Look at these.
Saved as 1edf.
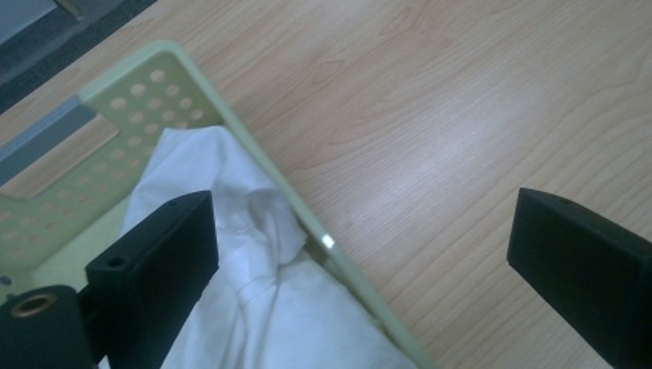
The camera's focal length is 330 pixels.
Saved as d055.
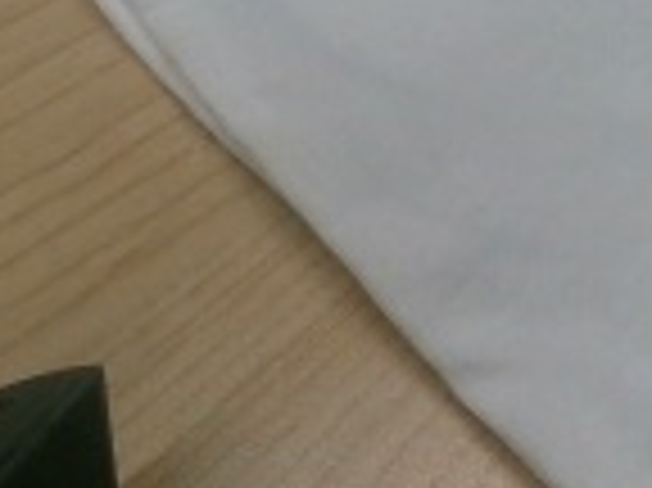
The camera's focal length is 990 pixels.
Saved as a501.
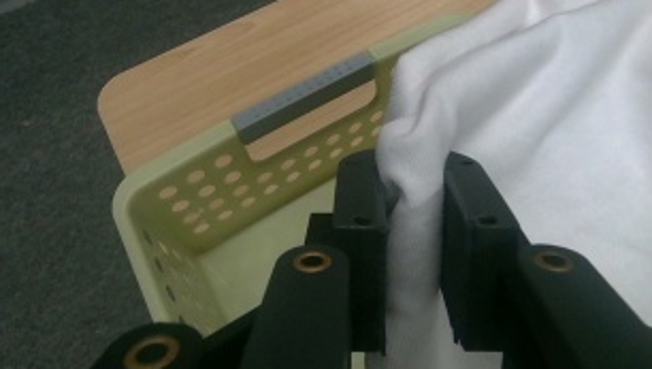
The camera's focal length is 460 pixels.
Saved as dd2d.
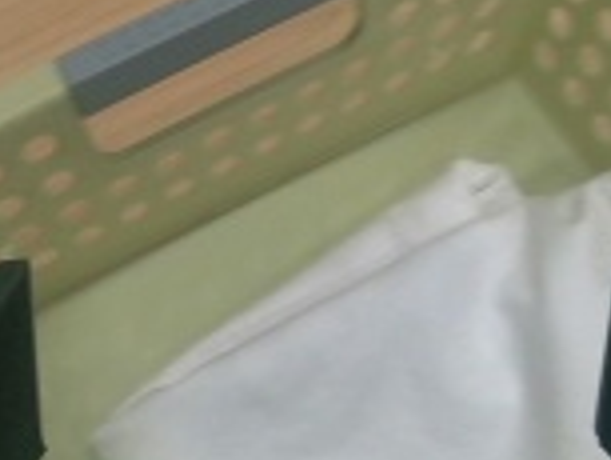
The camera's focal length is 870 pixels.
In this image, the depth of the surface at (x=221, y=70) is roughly 290 millimeters.
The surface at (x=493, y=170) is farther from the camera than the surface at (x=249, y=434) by 40 millimeters.
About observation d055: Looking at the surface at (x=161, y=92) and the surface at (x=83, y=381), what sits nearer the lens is the surface at (x=83, y=381).
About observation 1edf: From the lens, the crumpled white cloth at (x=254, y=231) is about 181 millimeters away.
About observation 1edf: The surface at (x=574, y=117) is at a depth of 234 millimeters.
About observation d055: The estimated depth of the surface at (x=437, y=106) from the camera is 132 millimeters.
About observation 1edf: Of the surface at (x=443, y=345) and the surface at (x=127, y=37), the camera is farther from the surface at (x=127, y=37).
